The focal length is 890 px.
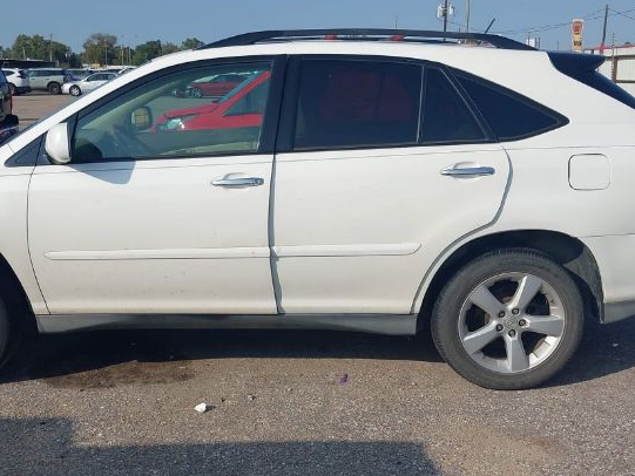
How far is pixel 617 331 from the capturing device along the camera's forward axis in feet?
19.1

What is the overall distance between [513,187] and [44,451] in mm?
2628

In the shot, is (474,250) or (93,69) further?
(93,69)

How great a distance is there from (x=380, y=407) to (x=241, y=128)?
1.61m

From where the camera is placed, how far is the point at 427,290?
15.4 ft

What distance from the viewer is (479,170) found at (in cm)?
455

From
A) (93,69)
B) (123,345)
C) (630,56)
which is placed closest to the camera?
(123,345)

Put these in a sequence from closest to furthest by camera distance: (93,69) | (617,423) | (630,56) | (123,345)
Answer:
(617,423), (123,345), (630,56), (93,69)

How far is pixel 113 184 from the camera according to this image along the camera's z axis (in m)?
4.46

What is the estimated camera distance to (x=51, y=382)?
4.79 metres

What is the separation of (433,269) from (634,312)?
1.09 metres

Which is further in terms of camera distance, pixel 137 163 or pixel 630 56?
pixel 630 56

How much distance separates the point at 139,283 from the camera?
15.0ft

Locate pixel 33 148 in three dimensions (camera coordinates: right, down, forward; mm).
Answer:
(-1475, -468, 4537)

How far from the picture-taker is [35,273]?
4551 millimetres

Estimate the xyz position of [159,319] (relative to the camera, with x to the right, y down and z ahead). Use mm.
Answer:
(-846, 435, 4685)

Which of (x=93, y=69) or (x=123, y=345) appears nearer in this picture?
(x=123, y=345)

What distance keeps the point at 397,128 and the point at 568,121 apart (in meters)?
0.88

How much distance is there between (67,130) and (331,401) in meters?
1.94

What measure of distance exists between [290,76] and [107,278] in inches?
56.1

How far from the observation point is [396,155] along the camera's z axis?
455 centimetres

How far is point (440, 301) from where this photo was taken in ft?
15.4

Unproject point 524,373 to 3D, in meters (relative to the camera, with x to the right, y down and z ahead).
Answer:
(1.08, 0.71, 4.73)
